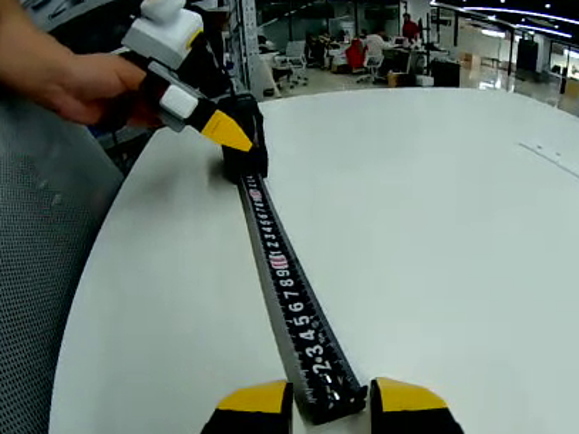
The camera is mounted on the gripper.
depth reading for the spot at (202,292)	18.9 cm.
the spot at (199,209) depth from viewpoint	28.2 cm.
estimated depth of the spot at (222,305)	17.8 cm.
